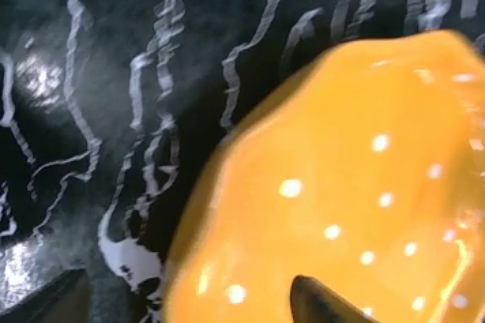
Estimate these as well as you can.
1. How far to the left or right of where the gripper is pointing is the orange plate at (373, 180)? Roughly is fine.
3 in to the right
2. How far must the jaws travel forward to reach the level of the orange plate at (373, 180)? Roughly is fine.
3 in
